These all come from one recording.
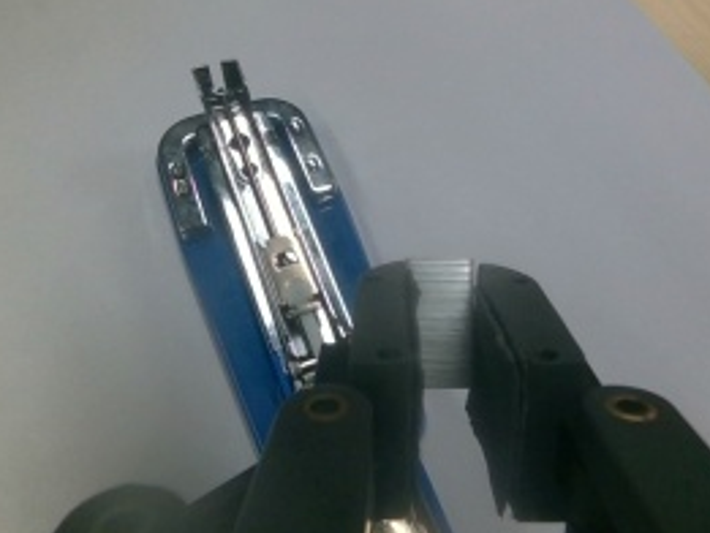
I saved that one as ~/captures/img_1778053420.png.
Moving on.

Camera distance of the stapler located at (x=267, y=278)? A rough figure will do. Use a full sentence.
Relative to the camera, the stapler located at (x=267, y=278) sits at a depth of 0.17 m.
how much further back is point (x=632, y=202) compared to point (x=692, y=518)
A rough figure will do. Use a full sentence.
From the camera, point (x=632, y=202) is more distant than point (x=692, y=518) by 0.17 m.
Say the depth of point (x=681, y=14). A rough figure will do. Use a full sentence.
Seen from the camera, point (x=681, y=14) lies at a depth of 0.30 m.
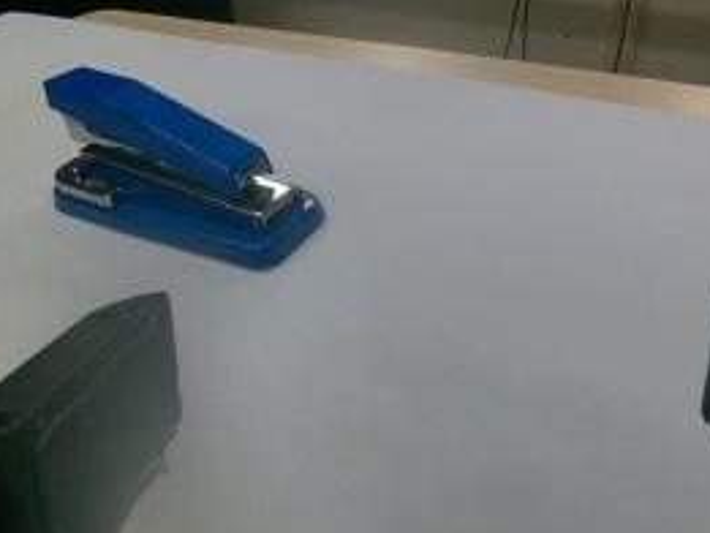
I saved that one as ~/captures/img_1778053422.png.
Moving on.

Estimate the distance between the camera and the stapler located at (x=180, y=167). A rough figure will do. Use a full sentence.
The stapler located at (x=180, y=167) appears at a camera distance of 0.26 m.
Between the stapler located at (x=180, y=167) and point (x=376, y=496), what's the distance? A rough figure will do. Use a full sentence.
The actual distance between the stapler located at (x=180, y=167) and point (x=376, y=496) is close to 0.16 m.
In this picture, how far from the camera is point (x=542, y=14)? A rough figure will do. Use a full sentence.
From the viewpoint of this photo, point (x=542, y=14) is 1.36 m away.
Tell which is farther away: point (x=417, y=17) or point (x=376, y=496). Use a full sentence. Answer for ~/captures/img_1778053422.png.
When point (x=417, y=17) and point (x=376, y=496) are compared by camera distance, the farther is point (x=417, y=17).
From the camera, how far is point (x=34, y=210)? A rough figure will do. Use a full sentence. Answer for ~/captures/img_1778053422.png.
The camera is separated from point (x=34, y=210) by 0.30 m.
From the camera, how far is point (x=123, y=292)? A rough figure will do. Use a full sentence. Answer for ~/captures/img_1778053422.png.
The camera is separated from point (x=123, y=292) by 0.24 m.
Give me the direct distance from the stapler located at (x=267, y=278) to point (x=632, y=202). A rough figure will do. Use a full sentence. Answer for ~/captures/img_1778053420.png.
The direct distance between the stapler located at (x=267, y=278) and point (x=632, y=202) works out to 0.14 m.
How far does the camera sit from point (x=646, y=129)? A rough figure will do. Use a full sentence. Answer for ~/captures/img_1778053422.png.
The scene depth at point (x=646, y=129) is 0.32 m.
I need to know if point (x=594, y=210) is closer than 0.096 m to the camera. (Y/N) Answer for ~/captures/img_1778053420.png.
N
